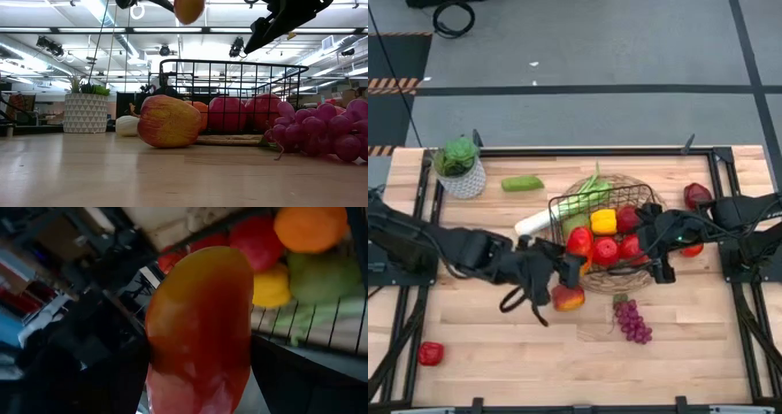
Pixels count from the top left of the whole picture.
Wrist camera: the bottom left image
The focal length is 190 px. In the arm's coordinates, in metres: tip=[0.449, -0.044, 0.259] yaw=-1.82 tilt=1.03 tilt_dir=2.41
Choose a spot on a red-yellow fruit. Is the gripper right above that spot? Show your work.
Red-yellow fruit: pixel (201, 322)
Going straight down, the gripper lands at: (202, 344)
Error right in the image ~ -0.005 m
Error up in the image ~ 0.029 m
Image right, in the arm's axes = (cos(yaw), sin(yaw)) = (cos(-1.82), sin(-1.82)) = (-0.247, -0.969)
Image up, in the arm's axes = (-sin(yaw), cos(yaw)) = (0.969, -0.247)
Move = error right * image right + error up * image up = -0.005 * (-0.247, -0.969) + 0.029 * (0.969, -0.247) = (0.029, -0.002) m
Goal = tip + move = (0.449, -0.044) + (0.029, -0.002) = (0.478, -0.046) m
Distance to move = sqrt(0.029**2 + (-0.002)**2) = 0.029 m
Lined up (within 0.02 m)? 0.029 >= 0.02, so no
